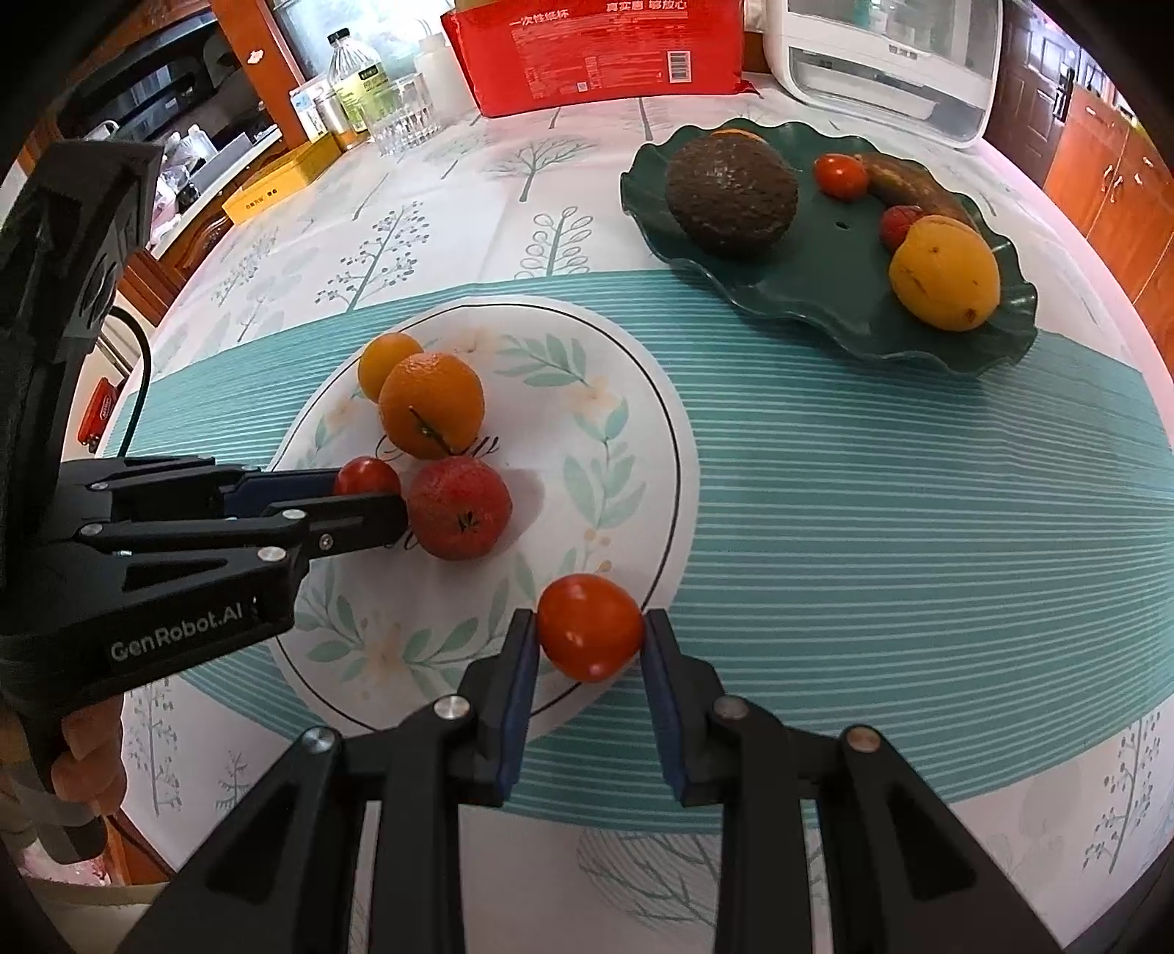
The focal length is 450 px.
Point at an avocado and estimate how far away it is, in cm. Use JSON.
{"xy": [731, 190], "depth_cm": 14.2}
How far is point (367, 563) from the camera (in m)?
0.159
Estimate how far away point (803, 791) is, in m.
0.061
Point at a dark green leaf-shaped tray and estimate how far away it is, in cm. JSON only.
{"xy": [825, 276], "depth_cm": 17.0}
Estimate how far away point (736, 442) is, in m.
0.154
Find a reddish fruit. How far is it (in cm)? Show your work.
Pixel: (458, 501)
Endpoints: (433, 555), (480, 462)
Size in the image = √((480 − 433)² + (555 − 462)²) = 104 px
Real size ≈ 3.3 cm
Distance = focal length × real size ÷ size in the image = 450 × 3.3 ÷ 104 = 14.3 cm
